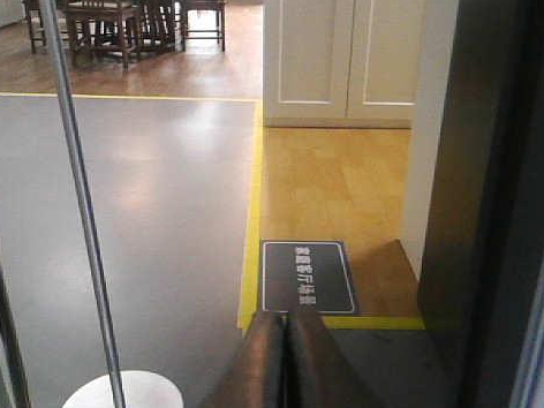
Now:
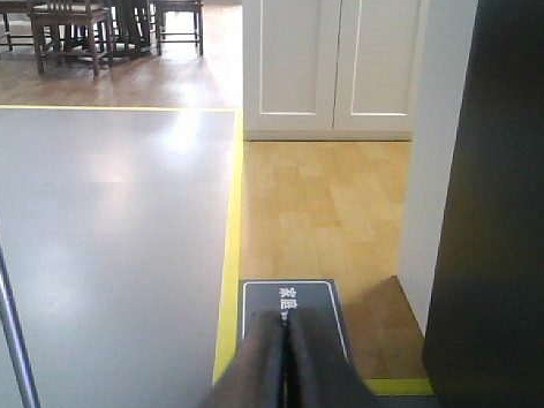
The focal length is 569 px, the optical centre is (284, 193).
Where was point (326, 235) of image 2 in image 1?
[337, 207]
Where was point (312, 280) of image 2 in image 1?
[324, 242]
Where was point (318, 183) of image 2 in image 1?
[331, 164]
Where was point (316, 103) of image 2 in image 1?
[330, 93]
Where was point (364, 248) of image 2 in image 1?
[371, 217]
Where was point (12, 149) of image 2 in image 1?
[53, 131]
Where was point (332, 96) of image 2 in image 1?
[346, 86]
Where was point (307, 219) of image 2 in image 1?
[320, 193]
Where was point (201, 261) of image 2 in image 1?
[225, 225]
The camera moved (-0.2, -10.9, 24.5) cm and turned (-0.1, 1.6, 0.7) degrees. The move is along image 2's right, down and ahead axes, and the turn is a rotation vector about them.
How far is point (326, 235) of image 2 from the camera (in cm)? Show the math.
In image 1: (337, 207)
Lens distortion: small
Without the rotation = (337, 207) rotated by (0.1, -1.6, -0.7) degrees = (321, 205)
Parallax in y = 205 - 235 = -30 px
Pixels from centre = 205 - 193 = 12 px
Depth = (focal length * move down - pixels from centre * move ahead) / parallax = (569 * (-10.9) - 12 * 24.5) / (-30) = (-6202.1 - 294) / (-30) = -6496.1 / (-30) = 216.5 cm
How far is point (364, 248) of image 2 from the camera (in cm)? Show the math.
In image 1: (371, 217)
Lens distortion: small
Without the rotation = (371, 217) rotated by (0.1, -1.6, -0.7) degrees = (355, 215)
Parallax in y = 215 - 248 = -33 px
Pixels from centre = 215 - 193 = 22 px
Depth = (focal length * move down - pixels from centre * move ahead) / parallax = (569 * (-10.9) - 22 * 24.5) / (-33) = (-6202.1 - 539) / (-33) = -6741.1 / (-33) = 204.3 cm
